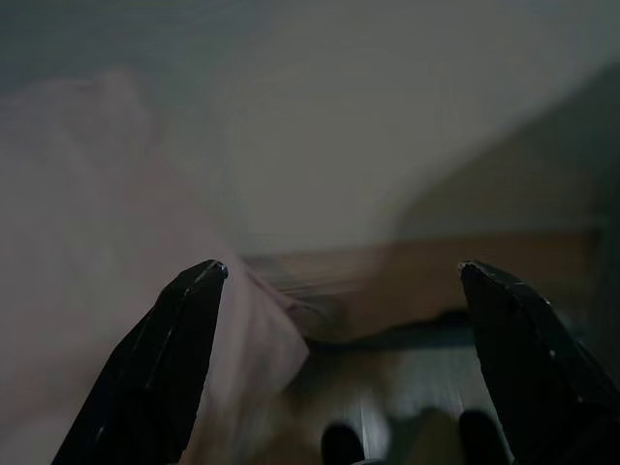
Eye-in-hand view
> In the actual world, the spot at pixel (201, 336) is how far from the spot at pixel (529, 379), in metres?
It comes to 0.067 m.
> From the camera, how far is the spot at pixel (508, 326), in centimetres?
Approximately 8.4 cm.
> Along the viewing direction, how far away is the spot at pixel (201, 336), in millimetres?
Maybe 87 mm.
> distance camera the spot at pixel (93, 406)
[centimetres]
The camera is 6.6 cm from the spot at pixel (93, 406).
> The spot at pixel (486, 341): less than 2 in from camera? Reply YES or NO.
NO
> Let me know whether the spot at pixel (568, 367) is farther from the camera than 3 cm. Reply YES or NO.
YES
